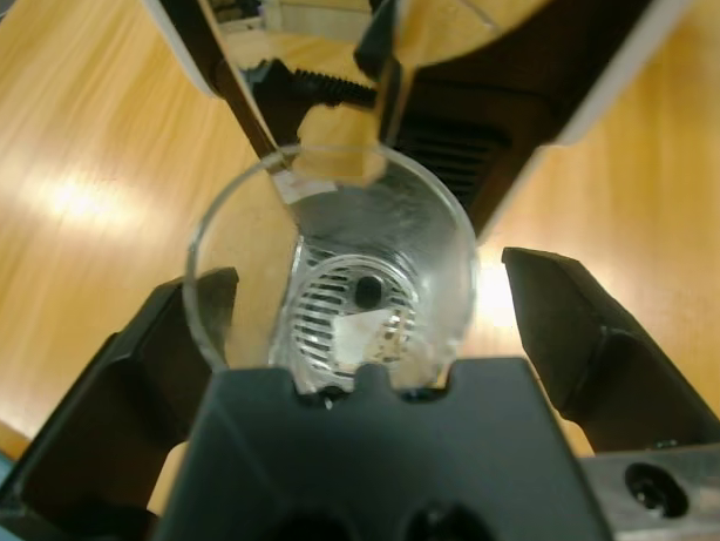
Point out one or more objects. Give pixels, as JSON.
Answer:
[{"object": "small clear glass tumbler", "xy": [330, 271]}]

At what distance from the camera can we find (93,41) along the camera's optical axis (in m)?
0.275

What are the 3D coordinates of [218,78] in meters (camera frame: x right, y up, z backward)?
(-0.035, 0.048, -0.091)

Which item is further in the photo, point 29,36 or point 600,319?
point 29,36

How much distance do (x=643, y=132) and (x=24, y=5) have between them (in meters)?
0.496

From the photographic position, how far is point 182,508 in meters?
0.041

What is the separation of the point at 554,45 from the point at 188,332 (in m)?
0.104

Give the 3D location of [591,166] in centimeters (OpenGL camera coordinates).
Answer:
(14.1, 6.4, -21.2)

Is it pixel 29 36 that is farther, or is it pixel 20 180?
pixel 29 36

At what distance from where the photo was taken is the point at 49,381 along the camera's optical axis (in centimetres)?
18.8

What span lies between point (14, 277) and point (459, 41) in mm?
273

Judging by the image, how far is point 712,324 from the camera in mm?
176

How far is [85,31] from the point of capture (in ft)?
0.917

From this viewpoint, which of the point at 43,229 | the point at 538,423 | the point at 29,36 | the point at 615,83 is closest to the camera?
the point at 538,423

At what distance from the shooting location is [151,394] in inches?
3.06

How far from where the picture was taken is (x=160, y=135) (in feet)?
0.788

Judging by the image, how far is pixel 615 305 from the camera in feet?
0.255

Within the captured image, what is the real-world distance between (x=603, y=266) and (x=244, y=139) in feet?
0.759
